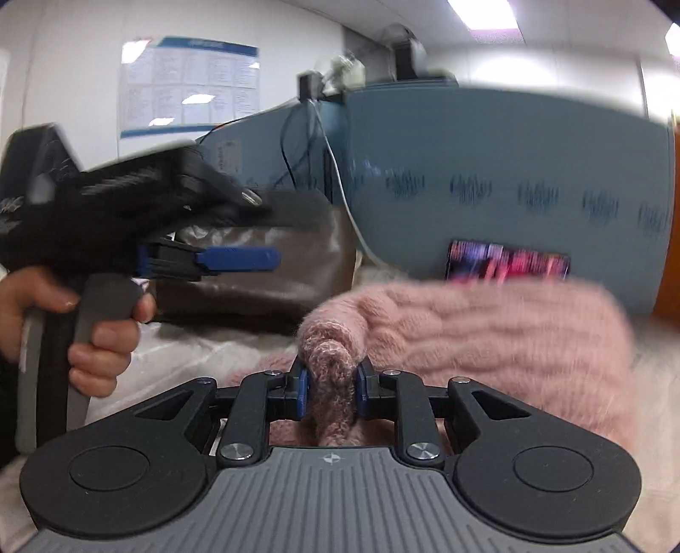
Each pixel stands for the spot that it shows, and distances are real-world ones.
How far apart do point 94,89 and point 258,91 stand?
1350 mm

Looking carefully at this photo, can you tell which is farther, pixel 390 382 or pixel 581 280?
pixel 581 280

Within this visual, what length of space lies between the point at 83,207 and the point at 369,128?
379 millimetres

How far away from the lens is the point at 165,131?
1.798 m

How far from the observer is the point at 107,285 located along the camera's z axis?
0.429 feet

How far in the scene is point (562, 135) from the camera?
0.874 ft

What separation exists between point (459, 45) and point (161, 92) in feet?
11.405

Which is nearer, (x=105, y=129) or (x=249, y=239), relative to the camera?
(x=249, y=239)

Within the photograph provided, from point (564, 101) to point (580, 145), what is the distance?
0.056m

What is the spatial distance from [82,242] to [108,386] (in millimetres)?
79

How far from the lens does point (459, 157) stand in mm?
345

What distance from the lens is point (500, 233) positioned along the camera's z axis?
347 mm

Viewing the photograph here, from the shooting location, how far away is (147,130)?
1.699 metres

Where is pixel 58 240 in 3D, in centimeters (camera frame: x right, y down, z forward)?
(-11.9, -1.9, 10.1)

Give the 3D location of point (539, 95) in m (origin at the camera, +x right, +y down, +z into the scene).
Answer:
(0.249, -0.222, 0.264)

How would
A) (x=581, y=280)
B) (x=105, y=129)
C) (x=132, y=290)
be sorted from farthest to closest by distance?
(x=105, y=129) → (x=581, y=280) → (x=132, y=290)

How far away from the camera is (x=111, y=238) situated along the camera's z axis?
0.110 metres

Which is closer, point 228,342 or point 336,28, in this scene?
point 228,342

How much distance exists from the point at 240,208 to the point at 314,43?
3333 mm

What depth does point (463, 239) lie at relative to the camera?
375 millimetres

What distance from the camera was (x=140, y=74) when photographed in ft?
4.980

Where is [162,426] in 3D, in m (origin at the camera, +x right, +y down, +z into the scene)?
(-0.038, 0.033, 0.060)

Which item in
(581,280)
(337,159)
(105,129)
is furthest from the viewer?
(105,129)
